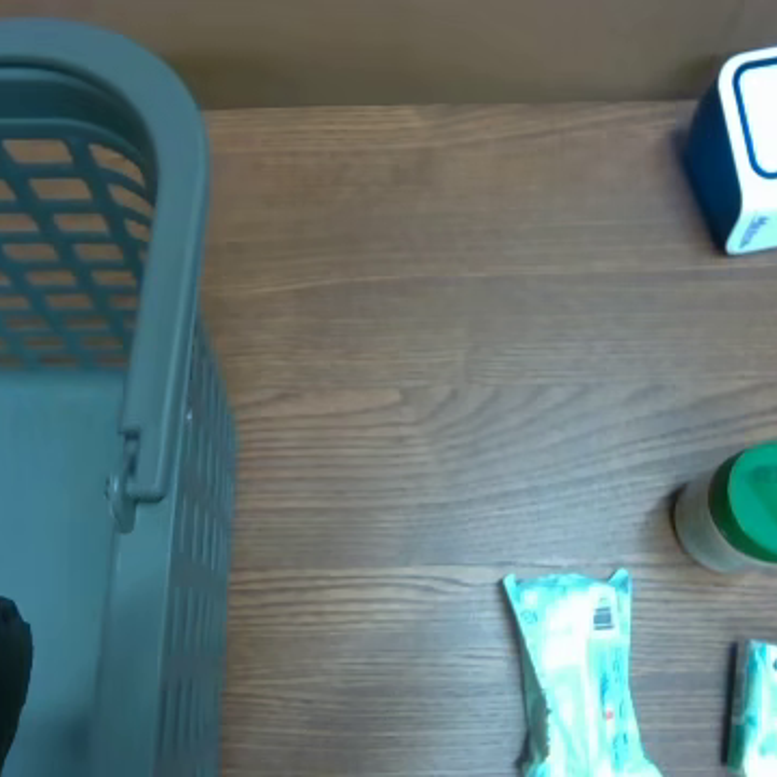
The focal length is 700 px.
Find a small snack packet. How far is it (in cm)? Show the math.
Pixel: (583, 743)
Endpoints: (522, 682), (630, 671)
Size in pixels = √((630 - 522)² + (682 - 671)²) = 109 px
Real size ≈ 6.3 cm
Distance = focal length × real size / size in pixels = 700 × 6.3 / 109 = 40.5 cm
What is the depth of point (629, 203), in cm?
55.1
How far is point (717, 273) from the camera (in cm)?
53.1
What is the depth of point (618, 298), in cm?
52.3
